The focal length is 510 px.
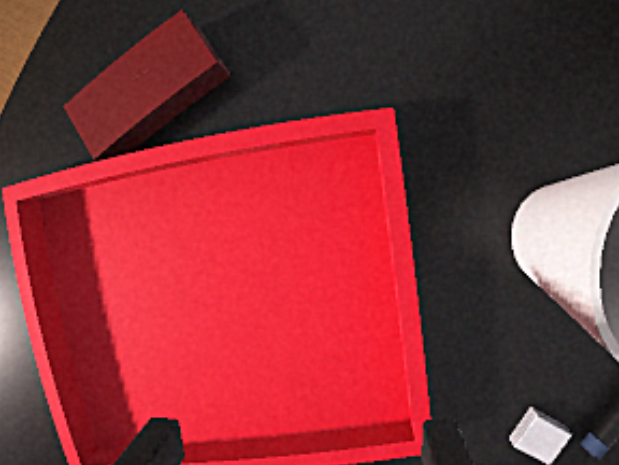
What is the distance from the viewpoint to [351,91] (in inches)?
8.61

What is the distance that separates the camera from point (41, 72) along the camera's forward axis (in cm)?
23.1

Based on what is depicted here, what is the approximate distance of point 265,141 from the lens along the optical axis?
200mm

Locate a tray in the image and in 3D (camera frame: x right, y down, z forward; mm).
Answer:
(228, 298), at (-36, 29, 227)

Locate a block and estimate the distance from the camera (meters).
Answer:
[540, 435], 0.211 meters

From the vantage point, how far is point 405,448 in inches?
8.07

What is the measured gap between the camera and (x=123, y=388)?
23.6 centimetres

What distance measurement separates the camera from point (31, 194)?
21.1cm
